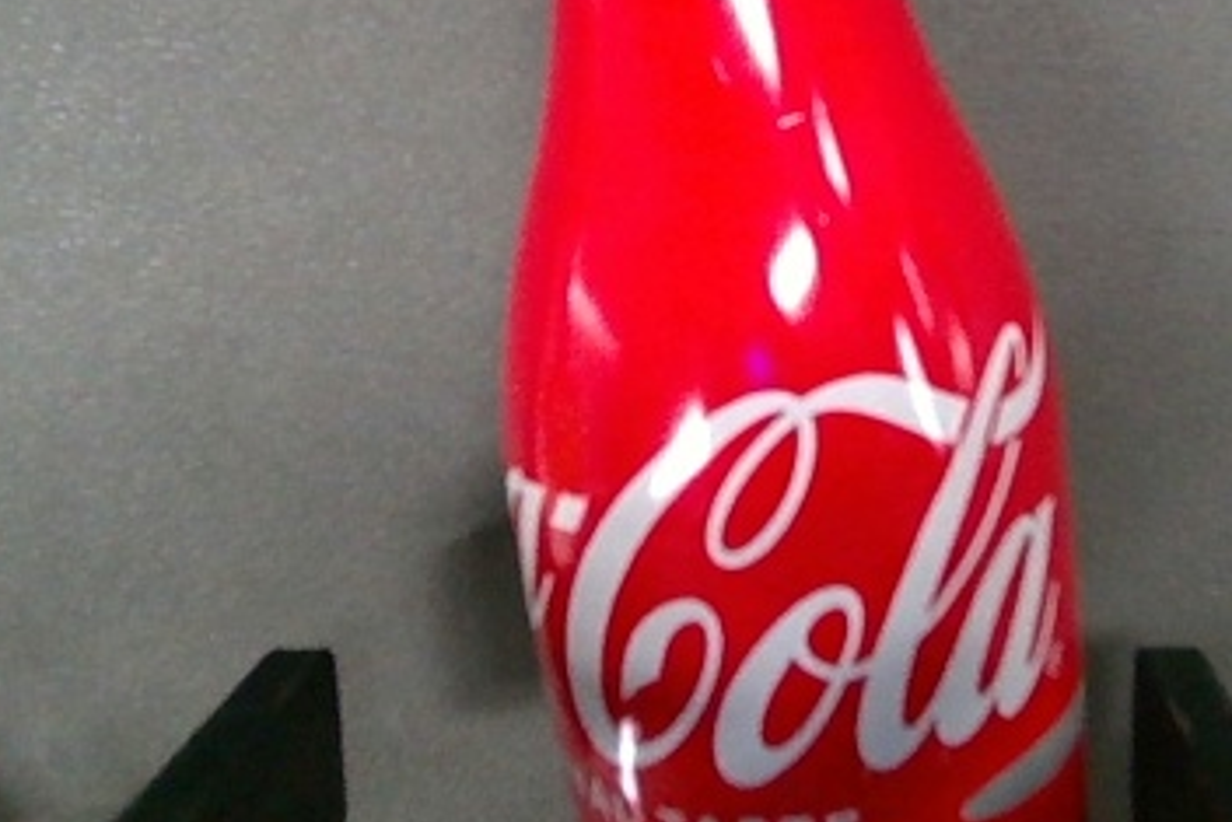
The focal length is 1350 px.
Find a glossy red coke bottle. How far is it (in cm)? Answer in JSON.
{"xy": [796, 421], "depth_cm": 10.3}
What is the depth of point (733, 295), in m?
0.104
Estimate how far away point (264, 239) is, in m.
0.152
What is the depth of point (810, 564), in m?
0.104
